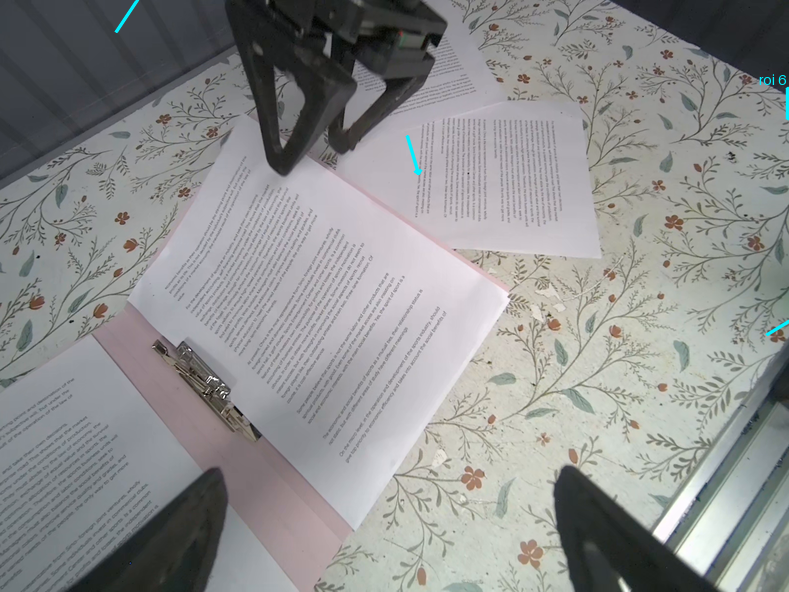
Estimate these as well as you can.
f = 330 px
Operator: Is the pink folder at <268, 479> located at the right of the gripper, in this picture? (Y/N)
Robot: N
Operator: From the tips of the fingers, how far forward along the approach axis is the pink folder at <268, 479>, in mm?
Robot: 128
